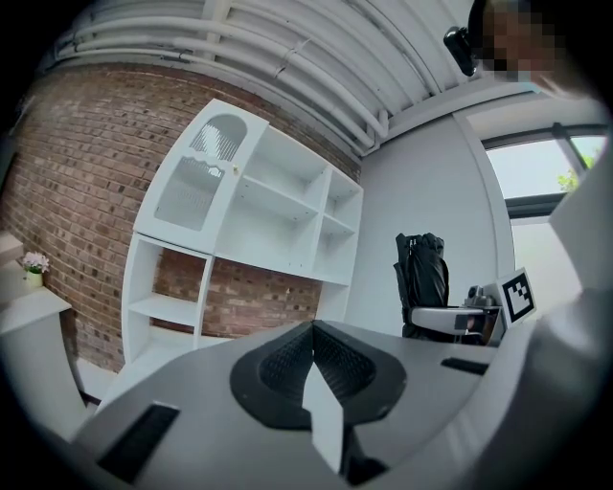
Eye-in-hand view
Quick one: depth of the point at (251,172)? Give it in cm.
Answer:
75
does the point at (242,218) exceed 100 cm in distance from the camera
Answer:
no
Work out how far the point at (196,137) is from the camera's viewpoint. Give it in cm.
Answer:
40
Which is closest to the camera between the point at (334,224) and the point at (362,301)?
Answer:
point at (334,224)
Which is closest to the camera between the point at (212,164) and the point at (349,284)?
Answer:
point at (212,164)
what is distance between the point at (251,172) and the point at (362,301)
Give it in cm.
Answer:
117
